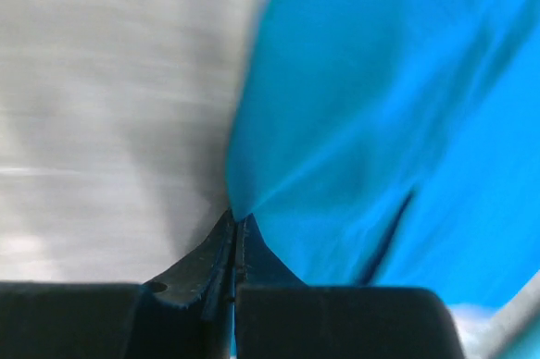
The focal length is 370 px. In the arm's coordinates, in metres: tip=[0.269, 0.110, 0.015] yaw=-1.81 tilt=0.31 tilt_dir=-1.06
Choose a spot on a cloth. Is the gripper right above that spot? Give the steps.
Cloth: pixel (384, 153)
Going straight down, the gripper lands at: (235, 210)
Gap right in the picture ≈ 0.063 m
Gap up in the picture ≈ 0.020 m
Picture right, in the arm's axes = (cos(yaw), sin(yaw)) = (cos(-1.81), sin(-1.81)) = (-0.237, -0.972)
Picture up, in the arm's axes = (-sin(yaw), cos(yaw)) = (0.972, -0.237)
Move = gap right * picture right + gap up * picture up = 0.063 * (-0.237, -0.972) + 0.020 * (0.972, -0.237) = (0.005, -0.066) m
New position = tip + move = (0.269, 0.110) + (0.005, -0.066) = (0.274, 0.044) m
Distance to move = sqrt(0.005^2 + (-0.066)^2) = 0.066 m
Lined up (within 0.02 m)? 0.066 >= 0.02, so no
